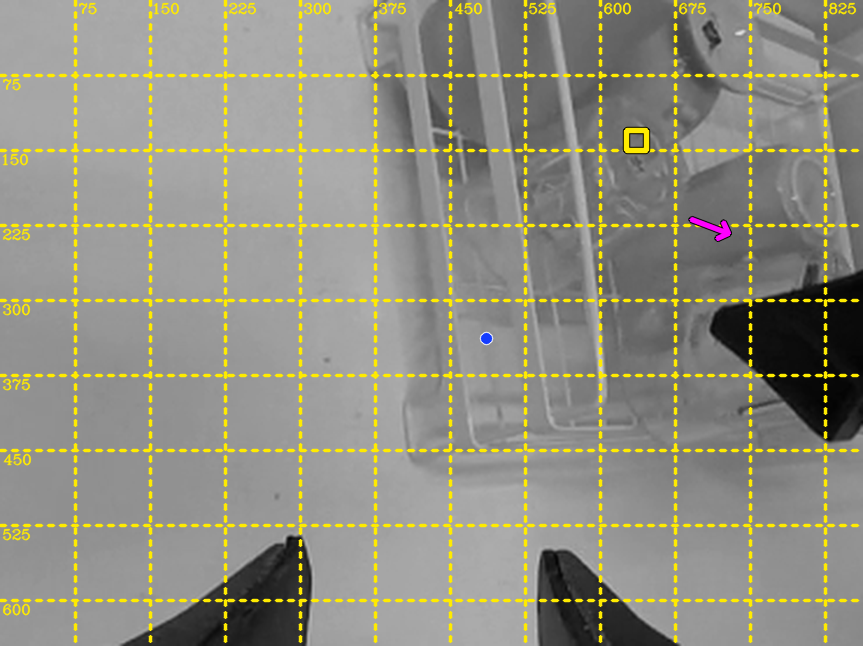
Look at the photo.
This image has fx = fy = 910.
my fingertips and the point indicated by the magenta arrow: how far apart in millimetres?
about 395 millimeters

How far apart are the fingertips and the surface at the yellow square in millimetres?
about 346 millimeters

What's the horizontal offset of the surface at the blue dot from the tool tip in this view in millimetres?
19 millimeters to the right

